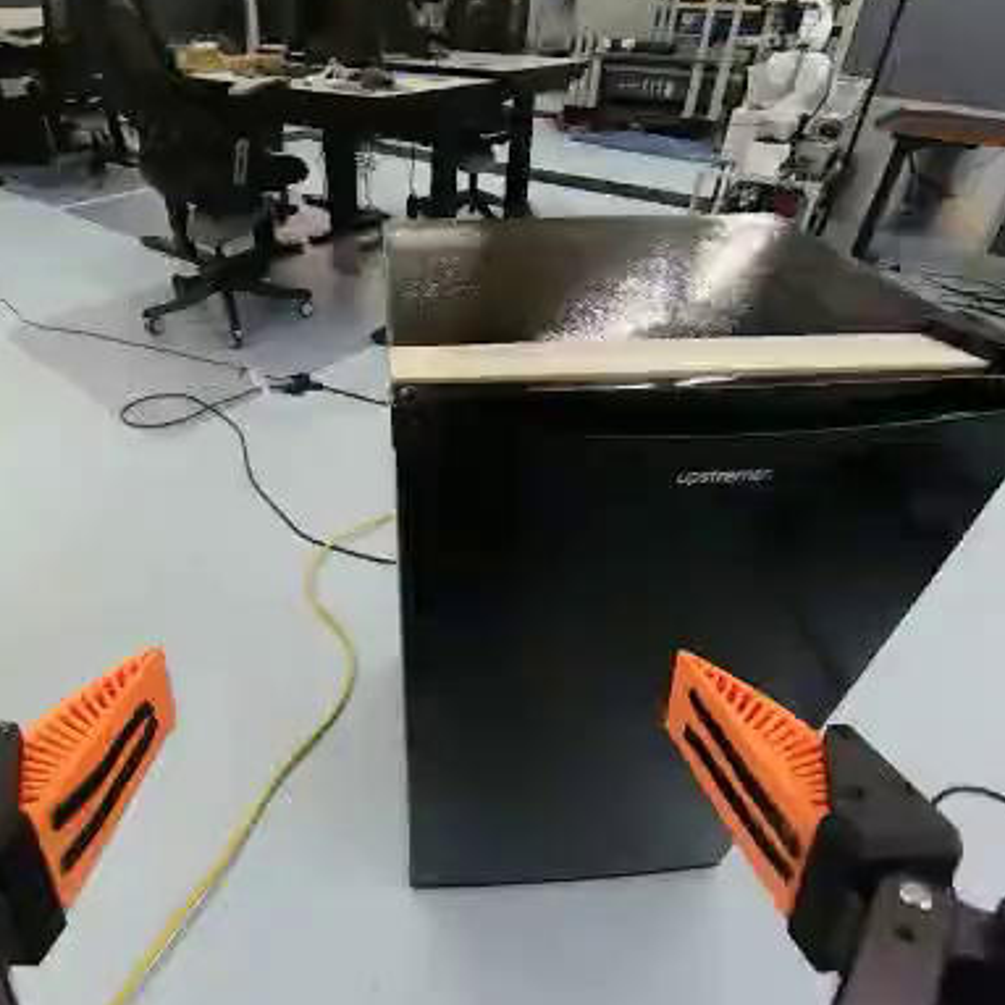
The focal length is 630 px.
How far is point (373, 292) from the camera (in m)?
2.62
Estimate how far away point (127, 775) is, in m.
0.15
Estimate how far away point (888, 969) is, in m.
0.09
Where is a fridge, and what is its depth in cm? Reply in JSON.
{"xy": [633, 631], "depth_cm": 54.2}
